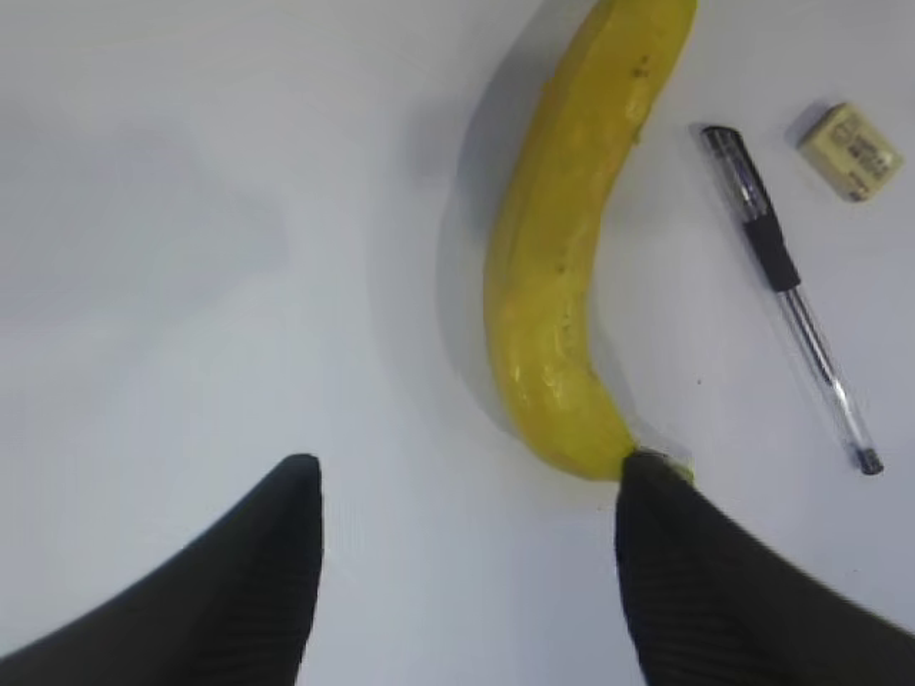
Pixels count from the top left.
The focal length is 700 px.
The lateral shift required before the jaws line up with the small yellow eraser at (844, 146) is 5.5 in to the right.
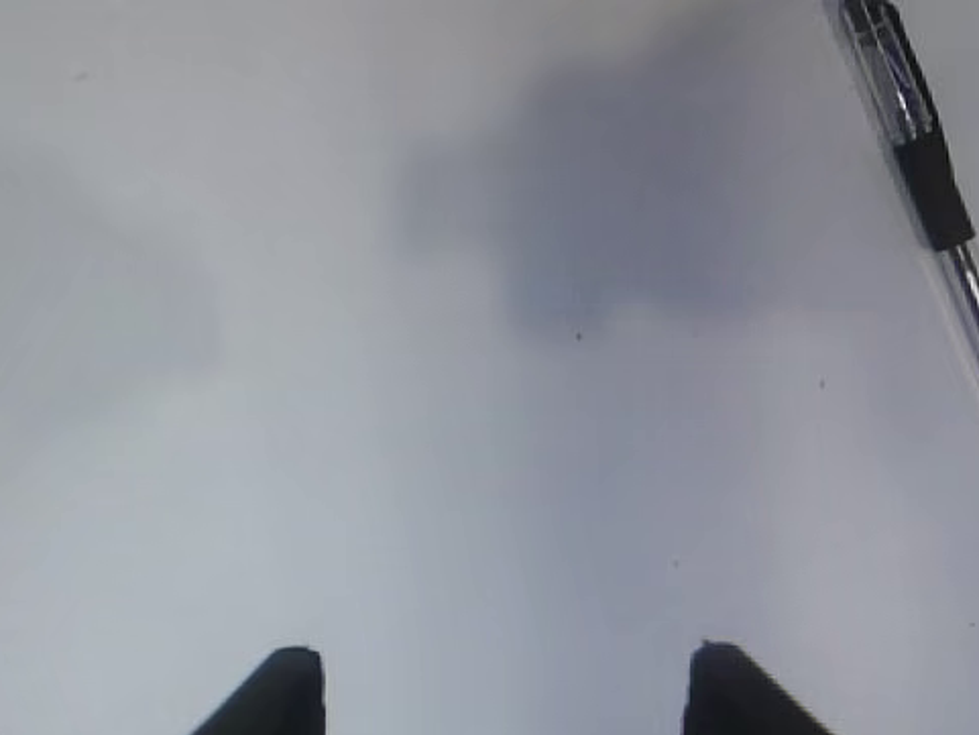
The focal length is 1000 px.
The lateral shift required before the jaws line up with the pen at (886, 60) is 3.8 in to the right.
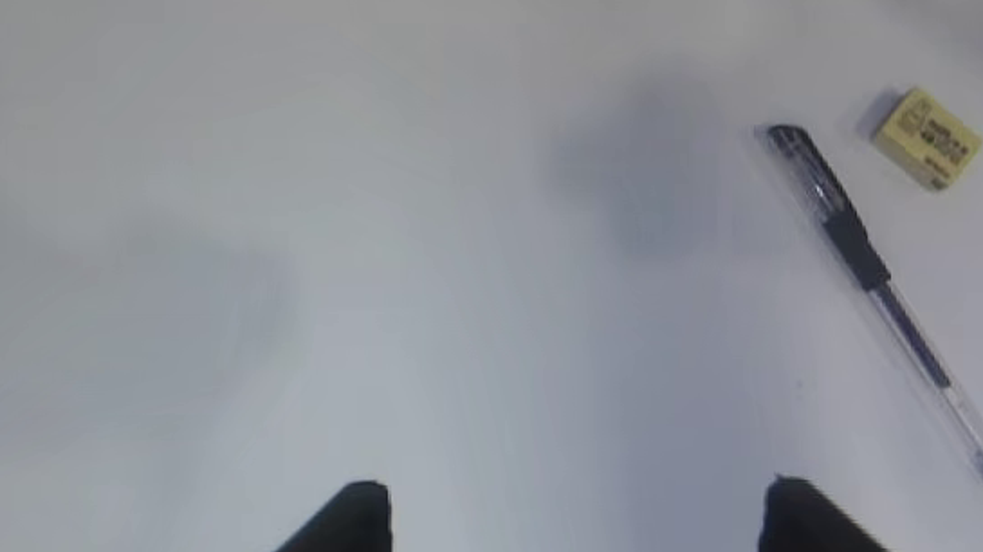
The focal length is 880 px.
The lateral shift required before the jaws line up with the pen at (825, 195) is 3.6 in to the right.
